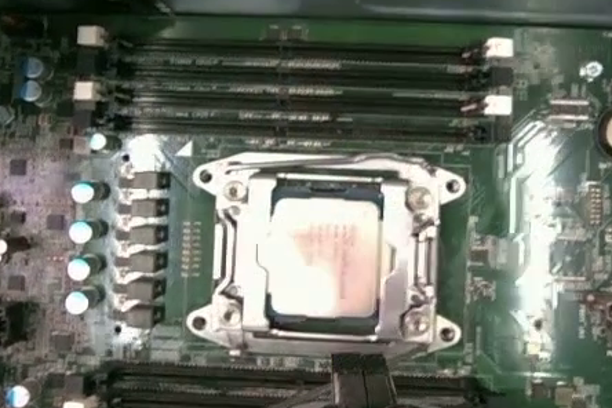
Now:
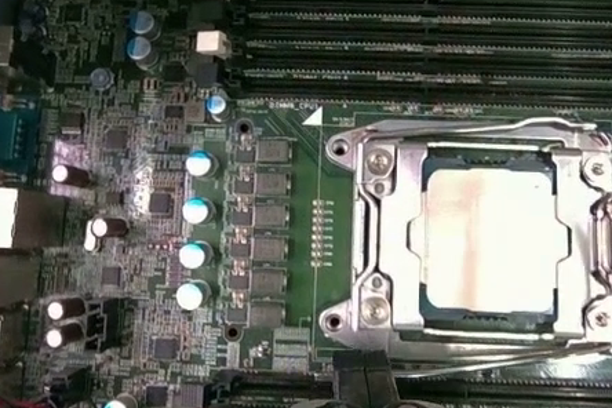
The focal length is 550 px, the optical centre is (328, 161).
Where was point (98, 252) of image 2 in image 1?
[5, 264]
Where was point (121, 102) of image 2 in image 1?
[21, 135]
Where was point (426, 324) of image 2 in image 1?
[272, 326]
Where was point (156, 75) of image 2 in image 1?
[50, 111]
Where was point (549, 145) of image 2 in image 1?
[381, 177]
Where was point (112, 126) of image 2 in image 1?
[13, 156]
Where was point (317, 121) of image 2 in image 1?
[188, 153]
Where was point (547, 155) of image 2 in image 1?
[379, 185]
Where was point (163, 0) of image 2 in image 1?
[55, 43]
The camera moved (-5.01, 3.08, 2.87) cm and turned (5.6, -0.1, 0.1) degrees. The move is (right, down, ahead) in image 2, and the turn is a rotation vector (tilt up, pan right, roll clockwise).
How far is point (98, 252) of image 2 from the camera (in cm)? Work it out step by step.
In image 1: (5, 264)
Lens distortion: small
Corrected for the turn = (5, 264) rotated by (-5.6, 0.1, -0.1) degrees = (-1, 321)
Shift in x = -1 - 98 = -99 px
Pixels from centre = -1 - 328 = -329 px
Depth = (focal length * move right - pixels from centre * move ahead) / shift = (550 * (-5.01) - (-329) * 2.87) / (-99) = (-2755.5 - (-944.23)) / (-99) = -1811.27 / (-99) = 18.3 cm
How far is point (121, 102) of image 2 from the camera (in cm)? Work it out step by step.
In image 1: (21, 135)
Lens distortion: small
Corrected for the turn = (21, 135) rotated by (-5.6, 0.1, -0.1) degrees = (22, 189)
Shift in x = 22 - 121 = -99 px
Pixels from centre = 22 - 328 = -306 px
Depth = (focal length * move right - pixels from centre * move ahead) / shift = (550 * (-5.01) - (-306) * 2.87) / (-99) = (-2755.5 - (-878.22)) / (-99) = -1877.28 / (-99) = 19.0 cm
